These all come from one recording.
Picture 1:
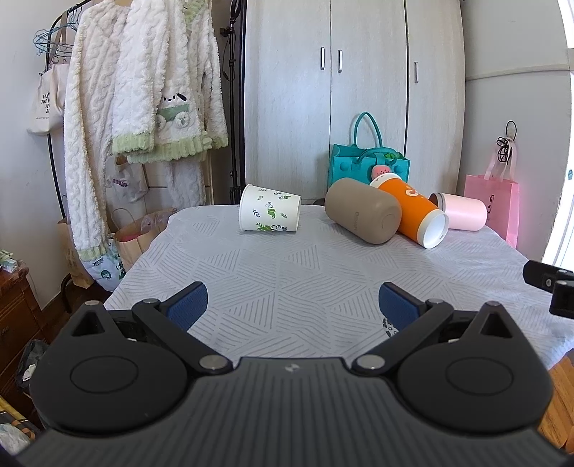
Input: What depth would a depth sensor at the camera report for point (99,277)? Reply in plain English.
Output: It's about 36.8 inches away.
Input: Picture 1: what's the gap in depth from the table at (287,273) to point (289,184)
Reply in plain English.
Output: Point (289,184) sits 31.2 inches further back.
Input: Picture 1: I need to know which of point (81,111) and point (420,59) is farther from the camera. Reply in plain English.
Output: That would be point (420,59).
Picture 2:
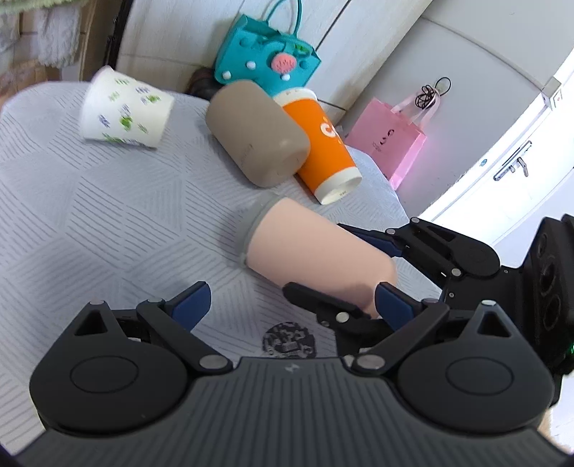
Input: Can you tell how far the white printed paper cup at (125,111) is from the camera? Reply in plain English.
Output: About 7.0 inches from the camera.
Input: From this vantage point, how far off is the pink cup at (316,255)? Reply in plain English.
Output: Roughly 6.7 inches from the viewpoint.
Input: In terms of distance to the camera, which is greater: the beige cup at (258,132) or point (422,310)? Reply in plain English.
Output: The beige cup at (258,132), I'd say.
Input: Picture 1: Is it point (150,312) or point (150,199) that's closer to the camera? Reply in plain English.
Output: Point (150,312) is nearer.
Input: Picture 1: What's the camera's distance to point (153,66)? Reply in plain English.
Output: Its depth is about 21.1 inches.
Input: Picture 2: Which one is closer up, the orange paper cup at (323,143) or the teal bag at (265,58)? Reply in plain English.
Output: The orange paper cup is closest.
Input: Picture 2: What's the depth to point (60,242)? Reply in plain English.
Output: The depth is 5.4 inches.
